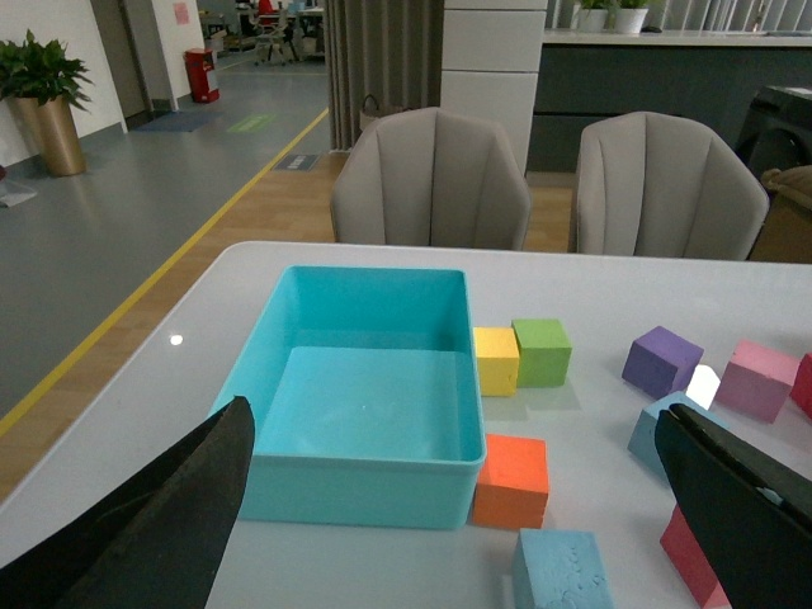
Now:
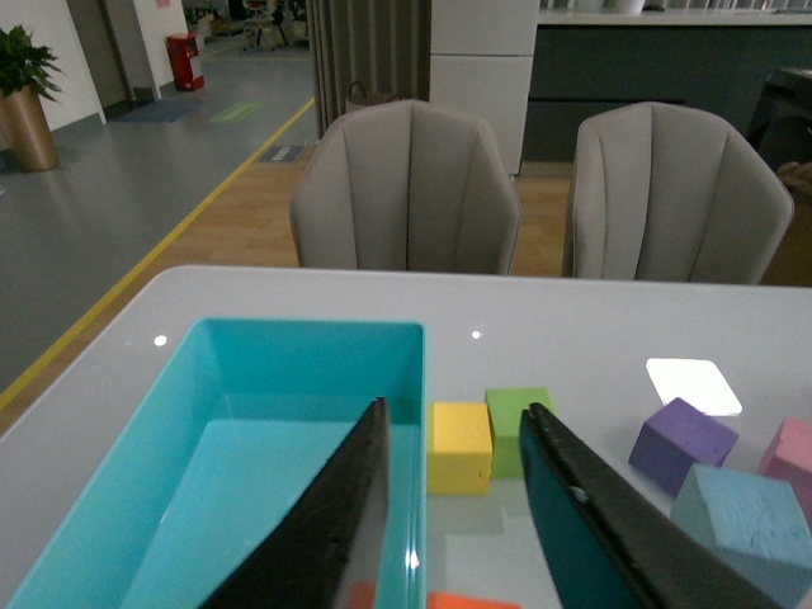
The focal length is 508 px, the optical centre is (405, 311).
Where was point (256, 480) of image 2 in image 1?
[336, 386]
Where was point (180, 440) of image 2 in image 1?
[277, 355]
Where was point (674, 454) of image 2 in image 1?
[656, 364]
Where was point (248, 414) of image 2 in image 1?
[321, 344]
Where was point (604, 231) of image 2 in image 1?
[603, 220]
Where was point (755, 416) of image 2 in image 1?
[723, 350]
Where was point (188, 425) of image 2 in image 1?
[281, 346]
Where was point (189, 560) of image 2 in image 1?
[294, 433]
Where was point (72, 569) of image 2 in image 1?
hidden
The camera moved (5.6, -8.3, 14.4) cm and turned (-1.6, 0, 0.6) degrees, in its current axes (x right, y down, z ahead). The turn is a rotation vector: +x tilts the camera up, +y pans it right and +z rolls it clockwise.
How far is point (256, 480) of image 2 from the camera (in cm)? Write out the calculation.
Match in image 1: (336, 386)
Lens distortion: small
Without the rotation = (336, 386) rotated by (1.6, 0, -0.6) degrees = (337, 372)
Shift in y = 372 - 480 = -108 px
Pixels from centre = 372 - 311 = 61 px
Depth = (focal length × move down - pixels from centre × move ahead) / shift = (508 × (-8.3) - 61 × 14.4) / (-108) = (-4216.4 - 878.4) / (-108) = -5094.8 / (-108) = 47.2 cm
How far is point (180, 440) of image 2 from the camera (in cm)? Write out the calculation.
Match in image 1: (277, 355)
Lens distortion: small
Without the rotation = (277, 355) rotated by (1.6, 0, -0.6) degrees = (278, 342)
Shift in x = 278 - 180 = 98 px
Pixels from centre = 278 - 405 = -127 px
Depth = (focal length × move right - pixels from centre × move ahead) / shift = (508 × 5.6 - (-127) × 14.4) / 98 = (2844.8 - (-1828.8)) / 98 = 4673.6 / 98 = 47.7 cm
